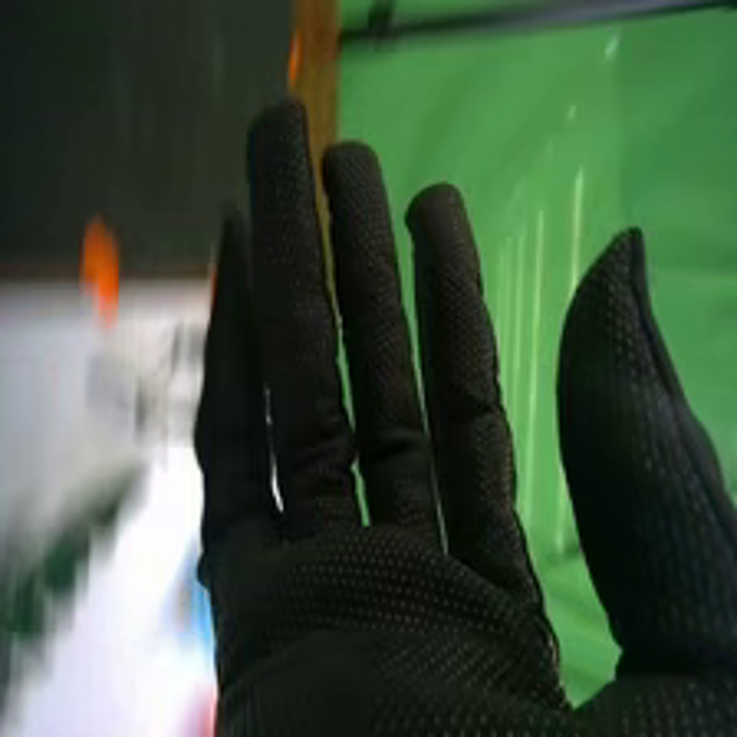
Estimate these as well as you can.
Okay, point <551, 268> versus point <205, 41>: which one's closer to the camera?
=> point <205, 41>
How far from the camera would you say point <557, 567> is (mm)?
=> 1296
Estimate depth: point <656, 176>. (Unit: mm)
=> 1091
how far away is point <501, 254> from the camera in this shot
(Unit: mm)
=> 1191
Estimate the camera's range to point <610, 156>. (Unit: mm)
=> 1074
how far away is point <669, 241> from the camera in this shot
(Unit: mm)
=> 1134
